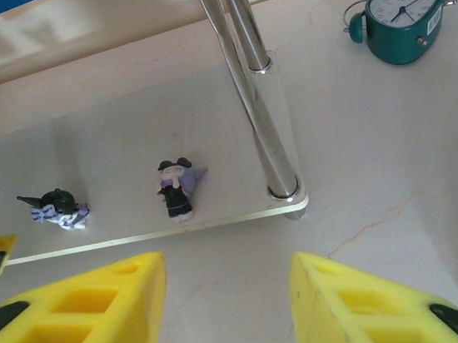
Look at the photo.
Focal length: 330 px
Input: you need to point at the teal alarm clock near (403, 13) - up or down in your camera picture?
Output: up
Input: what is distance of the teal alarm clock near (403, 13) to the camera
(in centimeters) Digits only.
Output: 36.5
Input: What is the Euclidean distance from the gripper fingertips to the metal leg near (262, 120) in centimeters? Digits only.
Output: 12.1
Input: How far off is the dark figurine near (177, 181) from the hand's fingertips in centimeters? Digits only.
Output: 21.1
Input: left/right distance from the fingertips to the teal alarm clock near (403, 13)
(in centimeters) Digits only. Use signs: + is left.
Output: -19.8
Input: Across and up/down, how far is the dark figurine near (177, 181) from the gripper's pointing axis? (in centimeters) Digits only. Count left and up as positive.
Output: 4.5, -8.7
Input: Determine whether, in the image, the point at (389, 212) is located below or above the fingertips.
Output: above
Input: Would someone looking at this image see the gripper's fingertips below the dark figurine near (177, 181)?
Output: yes
